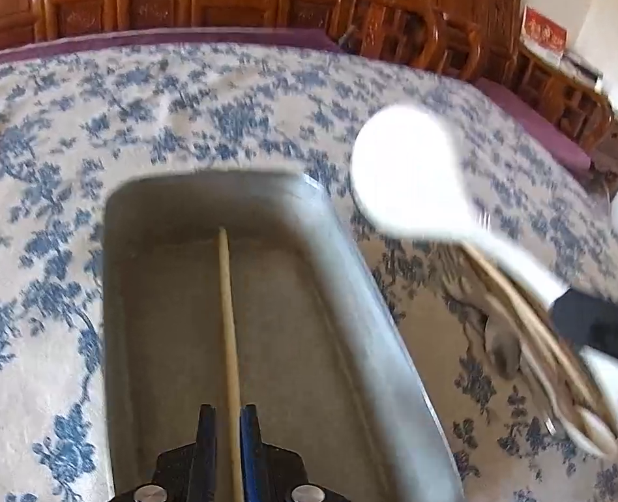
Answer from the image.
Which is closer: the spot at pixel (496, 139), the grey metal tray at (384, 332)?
The nearer one is the grey metal tray at (384, 332).

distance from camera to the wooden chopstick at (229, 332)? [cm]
20.2cm or so.

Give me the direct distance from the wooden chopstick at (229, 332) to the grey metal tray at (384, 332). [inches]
It's about 3.2in.

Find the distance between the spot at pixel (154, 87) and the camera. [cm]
Close to 42.4cm.

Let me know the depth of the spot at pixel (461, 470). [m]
The camera is 0.186m from the spot at pixel (461, 470).

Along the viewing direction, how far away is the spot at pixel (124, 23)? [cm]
Roughly 99.0cm from the viewpoint.

